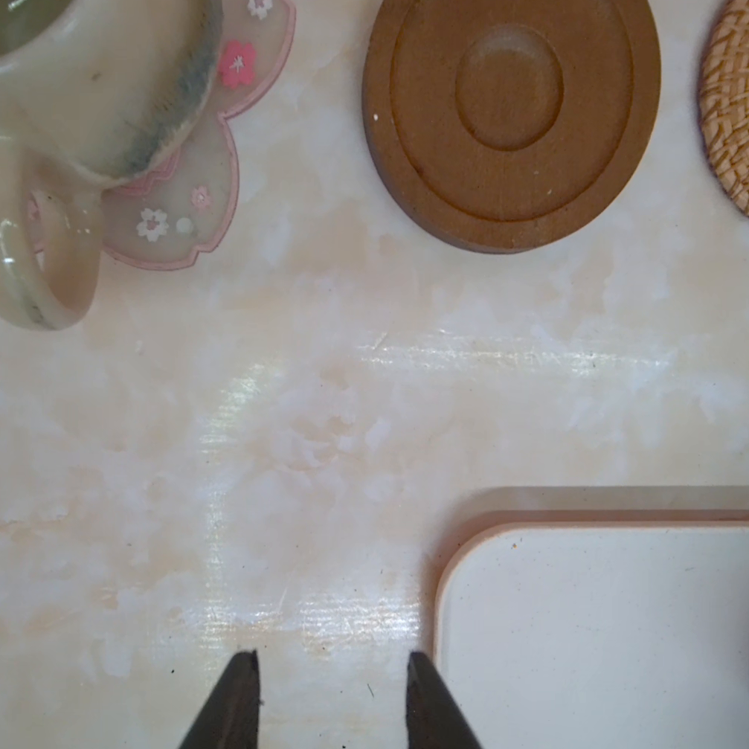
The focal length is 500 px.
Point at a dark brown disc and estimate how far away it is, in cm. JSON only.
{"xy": [512, 59], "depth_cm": 18.5}
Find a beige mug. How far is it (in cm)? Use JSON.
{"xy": [41, 62], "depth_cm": 10.3}
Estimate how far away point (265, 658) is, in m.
0.22
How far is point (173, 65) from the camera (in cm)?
12.7
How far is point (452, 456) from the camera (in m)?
0.21
